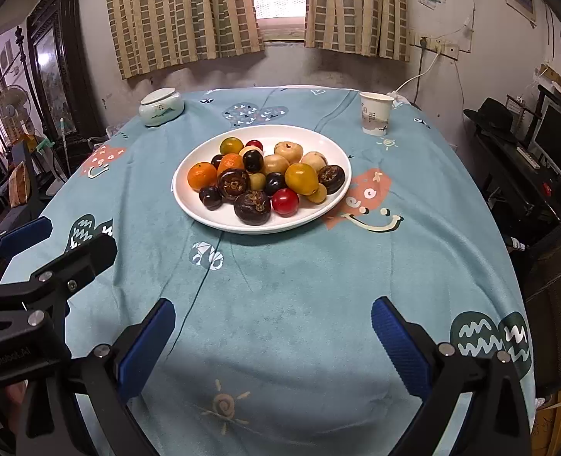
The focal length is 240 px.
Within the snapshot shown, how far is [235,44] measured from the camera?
0.822 meters

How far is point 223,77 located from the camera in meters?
1.047

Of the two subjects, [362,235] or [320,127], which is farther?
[320,127]

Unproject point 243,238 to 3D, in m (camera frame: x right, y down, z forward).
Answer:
(-0.044, 0.012, 0.279)

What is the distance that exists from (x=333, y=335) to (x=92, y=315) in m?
0.280

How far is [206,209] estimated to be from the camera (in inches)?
12.01

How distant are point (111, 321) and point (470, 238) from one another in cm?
46.0

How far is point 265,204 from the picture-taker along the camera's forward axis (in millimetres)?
279

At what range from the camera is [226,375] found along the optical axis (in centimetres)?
17.7

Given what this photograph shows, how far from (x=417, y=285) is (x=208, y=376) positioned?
0.228 m

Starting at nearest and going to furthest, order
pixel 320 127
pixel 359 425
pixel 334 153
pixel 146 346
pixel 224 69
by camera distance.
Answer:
pixel 146 346 → pixel 359 425 → pixel 334 153 → pixel 320 127 → pixel 224 69

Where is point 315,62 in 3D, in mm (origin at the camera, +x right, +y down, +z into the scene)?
(175, -796, 935)

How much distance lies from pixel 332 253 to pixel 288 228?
5.6 centimetres

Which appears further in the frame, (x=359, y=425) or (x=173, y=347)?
(x=173, y=347)

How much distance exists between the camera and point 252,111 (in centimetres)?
54.4

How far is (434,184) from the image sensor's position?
1.012 feet

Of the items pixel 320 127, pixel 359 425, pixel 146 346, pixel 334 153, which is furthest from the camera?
pixel 320 127

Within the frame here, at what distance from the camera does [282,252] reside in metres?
0.260

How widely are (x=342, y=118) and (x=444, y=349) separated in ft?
1.735

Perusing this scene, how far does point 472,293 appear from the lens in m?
0.200

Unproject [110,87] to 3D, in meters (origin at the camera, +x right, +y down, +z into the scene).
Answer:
(-1.125, -0.952, 1.072)

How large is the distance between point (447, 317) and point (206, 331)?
249 mm

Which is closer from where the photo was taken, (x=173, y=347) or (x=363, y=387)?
(x=363, y=387)
